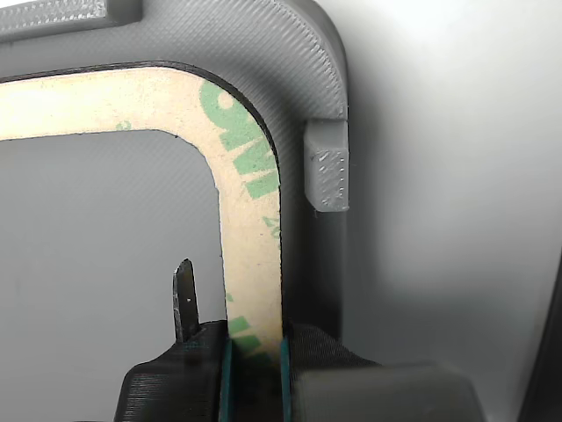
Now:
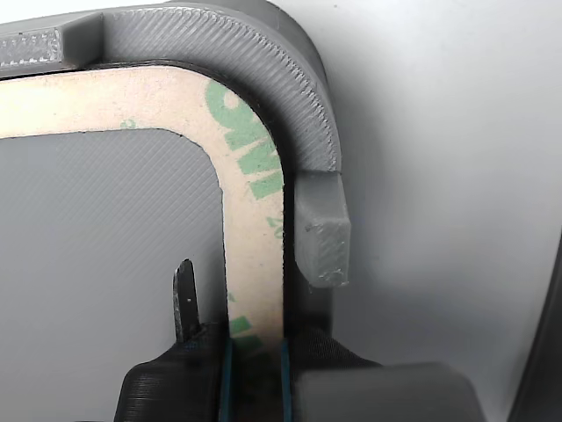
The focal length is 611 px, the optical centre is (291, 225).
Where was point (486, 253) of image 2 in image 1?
[498, 221]
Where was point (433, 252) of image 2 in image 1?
[448, 219]
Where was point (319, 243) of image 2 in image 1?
[322, 170]
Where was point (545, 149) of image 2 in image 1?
[550, 122]
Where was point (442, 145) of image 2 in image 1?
[452, 116]
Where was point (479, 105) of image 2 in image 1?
[486, 79]
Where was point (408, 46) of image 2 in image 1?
[418, 25]
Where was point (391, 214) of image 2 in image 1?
[407, 182]
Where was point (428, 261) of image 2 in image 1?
[444, 228]
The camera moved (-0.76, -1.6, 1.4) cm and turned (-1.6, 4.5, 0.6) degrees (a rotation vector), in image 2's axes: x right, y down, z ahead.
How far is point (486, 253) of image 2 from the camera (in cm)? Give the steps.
In image 1: (498, 221)
Lens distortion: too large to triangulate
Estimated depth ~ 18.0 cm
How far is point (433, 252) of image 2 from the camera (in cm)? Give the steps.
In image 1: (448, 219)
Lens distortion: small
Corrected for the turn = (448, 219) rotated by (1.6, -4.5, -0.6) degrees = (398, 201)
Parallax in y = 201 - 252 = -51 px
Pixels from centre = 201 - 225 = -24 px
Depth = (focal length * move down - pixels from centre * move ahead) / parallax = (611 * (-1.6) - (-24) * 1.4) / (-51) = (-977.6 - (-33.6)) / (-51) = -944 / (-51) = 18.5 cm
